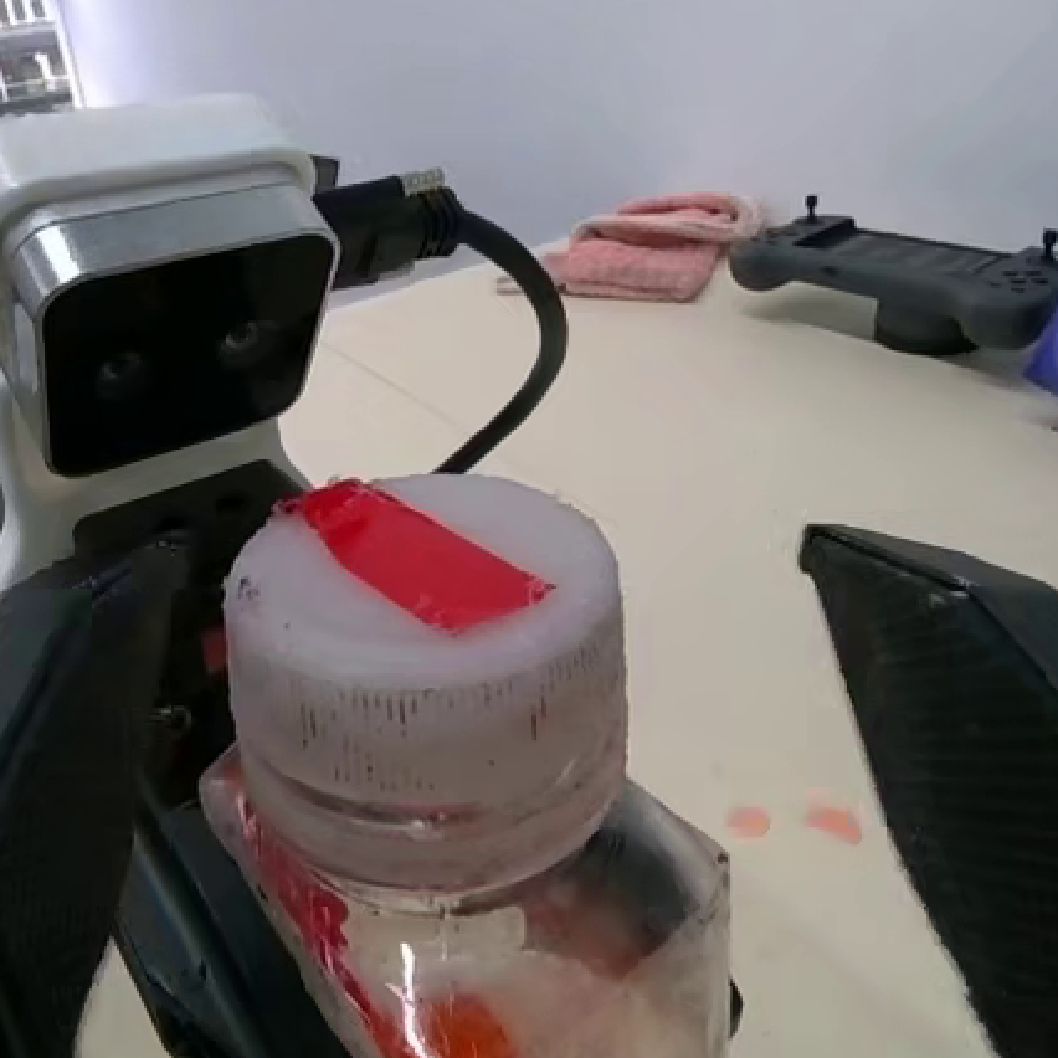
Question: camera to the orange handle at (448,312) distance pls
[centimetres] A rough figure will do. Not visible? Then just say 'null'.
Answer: null

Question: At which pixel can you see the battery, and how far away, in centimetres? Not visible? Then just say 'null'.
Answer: null

